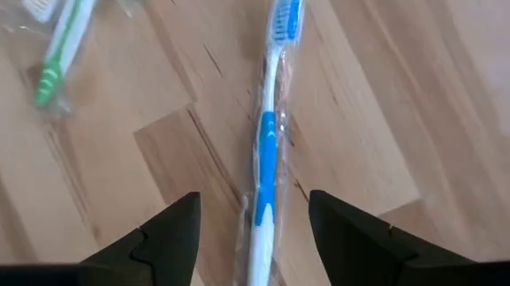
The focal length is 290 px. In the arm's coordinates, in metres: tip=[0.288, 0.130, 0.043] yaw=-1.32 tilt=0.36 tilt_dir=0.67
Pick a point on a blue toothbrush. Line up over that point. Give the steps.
Blue toothbrush: at (285, 26)
Spot straight below the gripper: (264, 187)
Error right in the image ≈ 0.009 m
Error up in the image ≈ 0.080 m
Image right, in the arm's axes = (cos(yaw), sin(yaw)) = (cos(-1.32), sin(-1.32)) = (0.248, -0.969)
Image up, in the arm's axes = (-sin(yaw), cos(yaw)) = (0.969, 0.248)
Move = error right × image right + error up × image up = 0.009 × (0.248, -0.969) + 0.080 × (0.969, 0.248) = (0.080, 0.011) m
New position = tip + move = (0.288, 0.130) + (0.080, 0.011) = (0.368, 0.141) m
Distance to move = √(0.080² + 0.011²) = 0.081 m
Lined up to begin with (within 0.02 m)? 0.081 ≥ 0.02, so no
